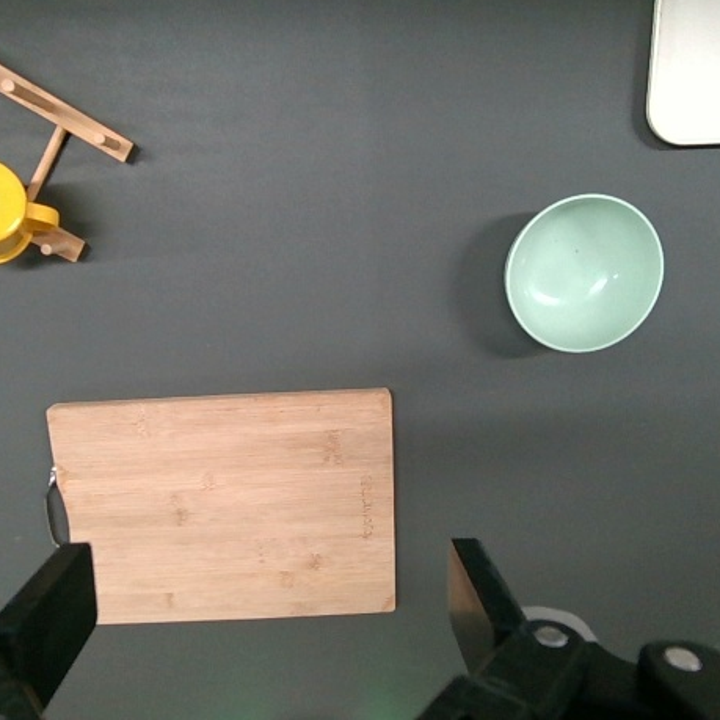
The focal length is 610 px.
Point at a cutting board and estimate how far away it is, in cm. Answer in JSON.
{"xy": [218, 507], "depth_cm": 60.1}
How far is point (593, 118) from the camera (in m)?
0.54
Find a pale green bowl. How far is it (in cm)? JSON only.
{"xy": [584, 265], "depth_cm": 55.2}
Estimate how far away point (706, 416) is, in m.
0.60
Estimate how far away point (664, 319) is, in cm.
57.5
